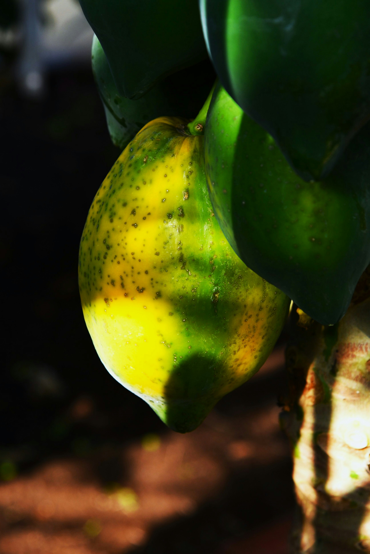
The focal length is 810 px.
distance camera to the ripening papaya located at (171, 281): 44.3 centimeters
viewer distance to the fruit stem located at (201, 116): 46.5 centimeters
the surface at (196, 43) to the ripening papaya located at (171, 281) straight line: 12.6 centimeters
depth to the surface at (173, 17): 40.6 centimeters
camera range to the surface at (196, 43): 41.9 centimeters
